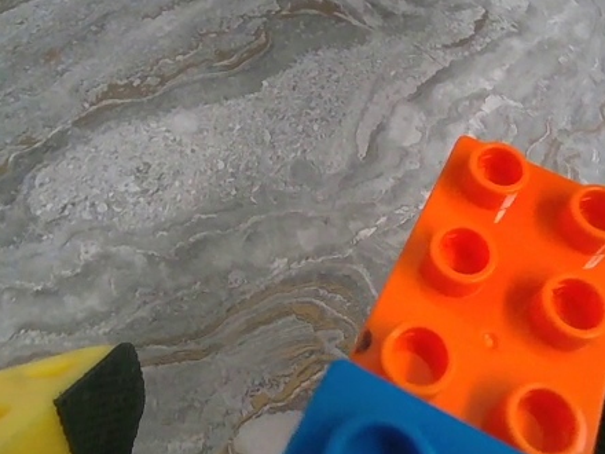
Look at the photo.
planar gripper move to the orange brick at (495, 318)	19 mm right; 23 mm up
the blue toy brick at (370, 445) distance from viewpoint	45 mm
